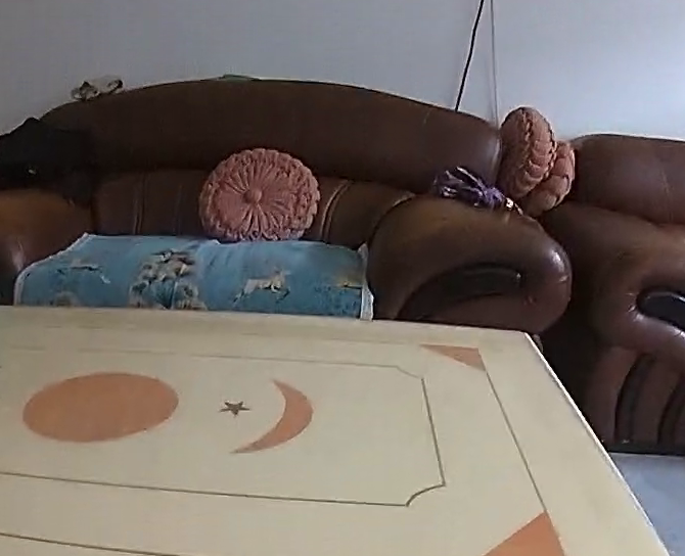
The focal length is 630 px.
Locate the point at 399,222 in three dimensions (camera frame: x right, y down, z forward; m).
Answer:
(0.155, -0.158, 1.759)

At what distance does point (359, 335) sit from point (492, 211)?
0.986 metres

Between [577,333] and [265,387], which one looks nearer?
[265,387]

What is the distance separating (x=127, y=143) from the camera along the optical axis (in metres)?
2.105

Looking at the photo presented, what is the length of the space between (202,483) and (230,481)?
1.16 inches

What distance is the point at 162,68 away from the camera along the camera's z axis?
2.308m

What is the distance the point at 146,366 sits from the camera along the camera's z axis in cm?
89.8

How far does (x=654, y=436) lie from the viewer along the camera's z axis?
5.242 ft

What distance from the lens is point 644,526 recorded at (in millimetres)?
560

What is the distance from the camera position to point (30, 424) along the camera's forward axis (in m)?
0.709

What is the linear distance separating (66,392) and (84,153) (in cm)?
149.8

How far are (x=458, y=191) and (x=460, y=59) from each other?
688 mm

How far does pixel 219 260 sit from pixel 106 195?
0.698m

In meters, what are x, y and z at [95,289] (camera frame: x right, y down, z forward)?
(-0.640, 0.007, 1.551)

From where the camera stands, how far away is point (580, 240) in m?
1.765

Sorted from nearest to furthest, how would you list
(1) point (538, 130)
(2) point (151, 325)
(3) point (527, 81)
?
1. (2) point (151, 325)
2. (1) point (538, 130)
3. (3) point (527, 81)

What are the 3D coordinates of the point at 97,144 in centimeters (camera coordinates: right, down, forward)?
(-87.3, -50.6, 210.9)

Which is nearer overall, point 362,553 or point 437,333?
point 362,553

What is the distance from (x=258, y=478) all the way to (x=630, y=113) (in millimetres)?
2171

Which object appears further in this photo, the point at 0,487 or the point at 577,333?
the point at 577,333

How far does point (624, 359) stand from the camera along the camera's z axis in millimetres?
1548

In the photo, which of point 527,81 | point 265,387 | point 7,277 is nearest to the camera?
point 265,387

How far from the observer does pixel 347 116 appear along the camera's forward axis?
208.1 cm
